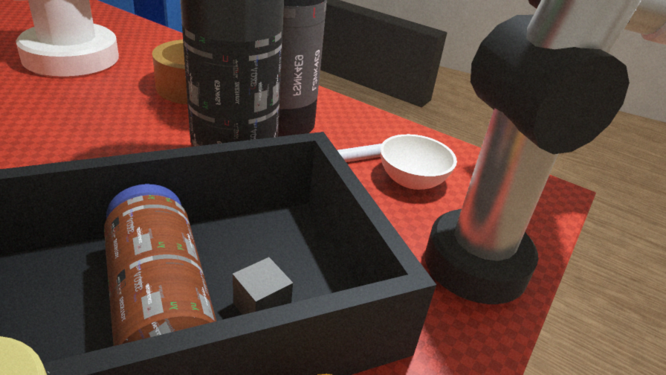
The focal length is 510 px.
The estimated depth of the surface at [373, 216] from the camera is 37.8 centimetres.
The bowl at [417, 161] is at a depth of 57.5 centimetres.
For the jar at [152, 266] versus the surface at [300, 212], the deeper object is the surface at [300, 212].
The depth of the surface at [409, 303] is 32.9 centimetres.
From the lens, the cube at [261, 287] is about 36.4 centimetres away.
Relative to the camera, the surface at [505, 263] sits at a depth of 41.2 centimetres.
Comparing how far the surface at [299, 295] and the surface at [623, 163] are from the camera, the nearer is the surface at [299, 295].
